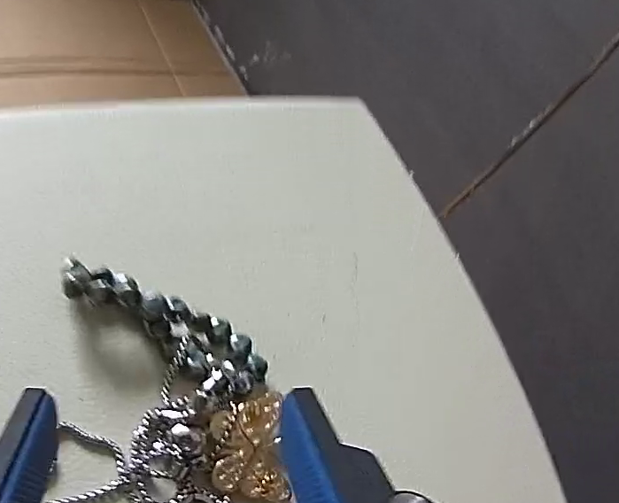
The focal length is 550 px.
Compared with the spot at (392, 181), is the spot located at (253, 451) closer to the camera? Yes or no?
Yes

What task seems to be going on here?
Picking up beaded jewelry

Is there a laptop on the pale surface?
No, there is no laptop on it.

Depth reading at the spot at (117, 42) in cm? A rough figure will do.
92 cm

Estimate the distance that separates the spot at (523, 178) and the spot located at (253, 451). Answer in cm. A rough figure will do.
54 cm

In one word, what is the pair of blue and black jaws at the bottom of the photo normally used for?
Gripping

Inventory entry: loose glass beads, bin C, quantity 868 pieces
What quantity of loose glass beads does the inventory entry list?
868 pieces

